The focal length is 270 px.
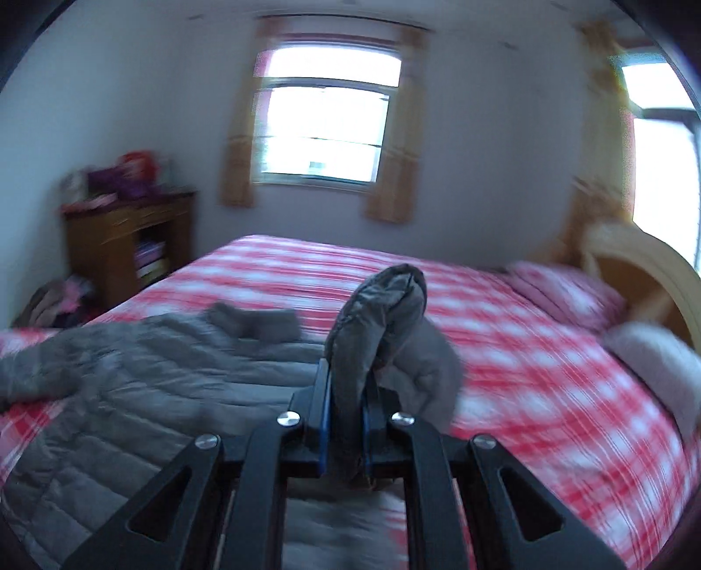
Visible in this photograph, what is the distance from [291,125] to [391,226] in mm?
1257

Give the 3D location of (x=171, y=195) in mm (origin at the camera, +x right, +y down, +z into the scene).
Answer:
(-1343, -815, 1699)

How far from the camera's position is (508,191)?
1.944 m

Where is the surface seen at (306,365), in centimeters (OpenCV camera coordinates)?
(-5.9, 11.0, 43.6)

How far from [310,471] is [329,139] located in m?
2.386

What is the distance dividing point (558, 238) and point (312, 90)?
223.8cm

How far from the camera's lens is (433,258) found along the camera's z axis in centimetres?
222.4

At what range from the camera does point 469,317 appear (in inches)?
30.30

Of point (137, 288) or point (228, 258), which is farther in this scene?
point (137, 288)

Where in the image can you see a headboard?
(635, 259)

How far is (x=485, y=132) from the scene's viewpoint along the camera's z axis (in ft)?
5.819

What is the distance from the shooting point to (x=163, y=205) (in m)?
1.622

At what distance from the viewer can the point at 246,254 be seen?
1.066 metres

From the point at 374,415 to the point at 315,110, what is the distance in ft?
8.088

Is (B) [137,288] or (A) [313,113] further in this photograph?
(A) [313,113]

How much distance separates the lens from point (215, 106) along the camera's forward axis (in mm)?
1773

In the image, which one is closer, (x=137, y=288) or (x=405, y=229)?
(x=137, y=288)

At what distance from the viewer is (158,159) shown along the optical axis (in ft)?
5.564
